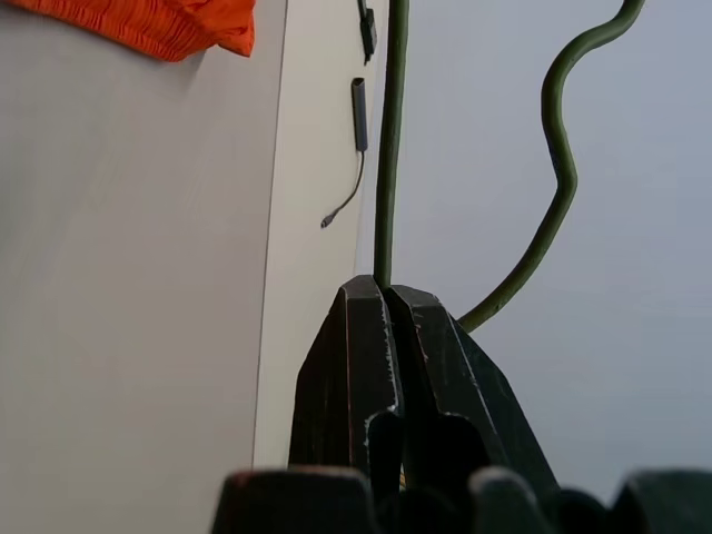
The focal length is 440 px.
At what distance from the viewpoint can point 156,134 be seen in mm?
251

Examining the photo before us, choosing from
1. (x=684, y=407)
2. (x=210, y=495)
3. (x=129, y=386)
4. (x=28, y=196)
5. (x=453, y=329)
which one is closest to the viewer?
(x=453, y=329)

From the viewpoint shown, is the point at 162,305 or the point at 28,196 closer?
the point at 28,196

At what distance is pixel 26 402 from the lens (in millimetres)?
195

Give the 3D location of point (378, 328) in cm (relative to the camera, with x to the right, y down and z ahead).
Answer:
(0.5, 1.0, 7.0)

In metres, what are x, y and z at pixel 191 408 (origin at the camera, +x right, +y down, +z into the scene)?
(-0.120, 0.109, 0.331)

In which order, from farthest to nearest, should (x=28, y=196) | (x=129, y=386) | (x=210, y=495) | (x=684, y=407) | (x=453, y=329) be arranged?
(x=684, y=407)
(x=210, y=495)
(x=129, y=386)
(x=28, y=196)
(x=453, y=329)

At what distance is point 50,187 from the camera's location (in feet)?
0.632

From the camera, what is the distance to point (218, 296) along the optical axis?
1.123 ft

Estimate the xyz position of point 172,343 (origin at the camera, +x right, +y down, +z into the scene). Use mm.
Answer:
(-119, 53, 294)

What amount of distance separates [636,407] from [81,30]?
0.796 meters

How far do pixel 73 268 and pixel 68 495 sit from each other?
0.121 metres

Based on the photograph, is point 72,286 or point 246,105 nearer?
point 72,286

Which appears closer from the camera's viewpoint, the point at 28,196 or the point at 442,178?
the point at 28,196

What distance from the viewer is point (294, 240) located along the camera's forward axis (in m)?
0.472

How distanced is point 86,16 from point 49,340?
5.62 inches

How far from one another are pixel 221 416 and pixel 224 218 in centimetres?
17.4

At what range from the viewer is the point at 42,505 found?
8.34 inches

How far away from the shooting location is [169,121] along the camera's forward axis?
0.259 m

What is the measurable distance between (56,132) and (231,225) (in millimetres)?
159

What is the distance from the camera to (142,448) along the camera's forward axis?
281 millimetres

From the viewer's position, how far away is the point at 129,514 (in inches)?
10.90

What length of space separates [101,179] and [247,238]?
0.160 m
